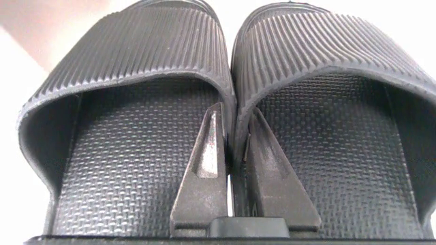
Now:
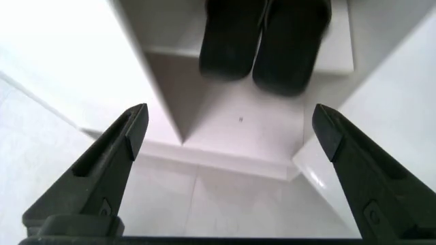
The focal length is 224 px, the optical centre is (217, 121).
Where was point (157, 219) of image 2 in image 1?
out of view
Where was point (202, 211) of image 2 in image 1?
out of view
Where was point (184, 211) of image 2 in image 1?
out of view
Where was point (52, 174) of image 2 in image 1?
out of view
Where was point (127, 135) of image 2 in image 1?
on the gripper
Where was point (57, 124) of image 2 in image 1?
out of view
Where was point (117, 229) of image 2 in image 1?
on the gripper
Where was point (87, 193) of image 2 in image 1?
on the gripper
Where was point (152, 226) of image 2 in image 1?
out of view
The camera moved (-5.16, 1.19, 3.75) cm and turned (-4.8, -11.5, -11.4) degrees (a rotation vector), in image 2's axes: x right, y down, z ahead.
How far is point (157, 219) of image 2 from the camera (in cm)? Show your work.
In image 1: out of view, so can't triangulate
Depth ≈ 48.2 cm
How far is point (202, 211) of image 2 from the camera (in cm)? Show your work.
In image 1: out of view, so can't triangulate
Depth ≈ 47.9 cm
